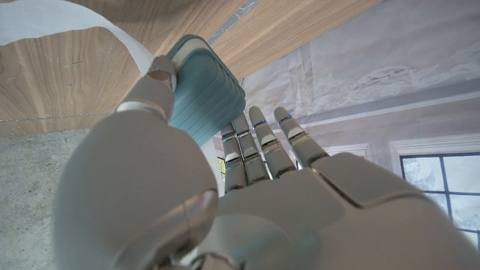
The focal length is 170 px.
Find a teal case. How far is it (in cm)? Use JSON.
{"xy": [208, 94], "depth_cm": 12.3}
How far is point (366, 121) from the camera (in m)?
0.386
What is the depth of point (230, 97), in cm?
13.4
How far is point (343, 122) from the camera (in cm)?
41.7
